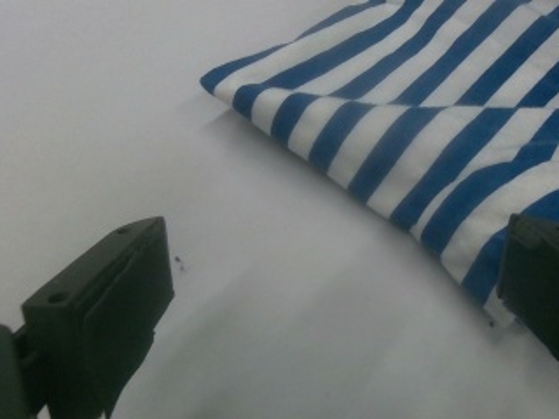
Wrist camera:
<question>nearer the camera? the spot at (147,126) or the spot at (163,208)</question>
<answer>The spot at (163,208) is closest.</answer>
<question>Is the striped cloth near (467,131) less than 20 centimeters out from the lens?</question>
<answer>yes</answer>
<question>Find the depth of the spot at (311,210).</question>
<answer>14.2 centimeters.</answer>
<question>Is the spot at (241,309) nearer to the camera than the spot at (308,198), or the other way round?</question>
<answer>The spot at (241,309) is closer to the camera.</answer>
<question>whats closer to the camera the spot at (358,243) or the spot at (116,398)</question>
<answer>The spot at (116,398) is closer to the camera.</answer>
